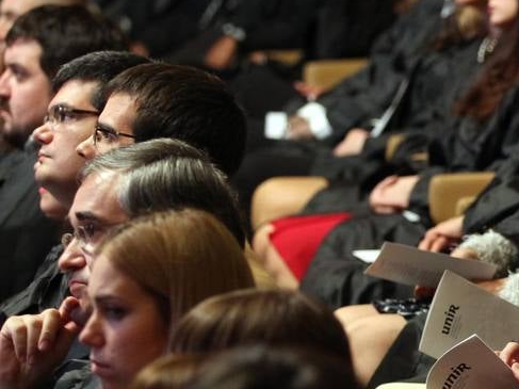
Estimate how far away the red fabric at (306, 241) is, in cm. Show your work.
Edge pixels: (345, 212), (294, 279)
True span: about 21.5 cm
Span in pixels = sqrt((345 - 294)^2 + (279 - 212)^2) = 84 px
Focal length: about 3750 px
Depth = focal length * true span / span in pixels = 3750 * 21.5 / 84 = 959.8 cm
